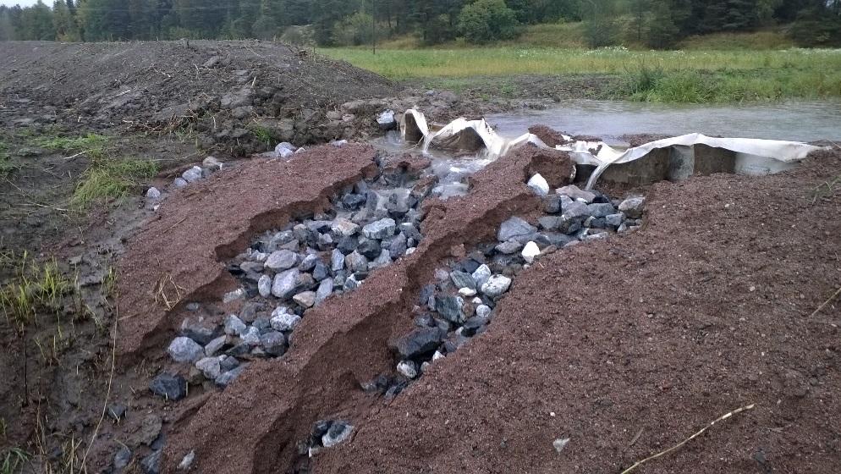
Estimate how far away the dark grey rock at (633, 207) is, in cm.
411.7
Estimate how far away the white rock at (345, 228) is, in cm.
457.8
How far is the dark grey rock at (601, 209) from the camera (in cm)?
415.6
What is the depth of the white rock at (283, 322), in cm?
364.5
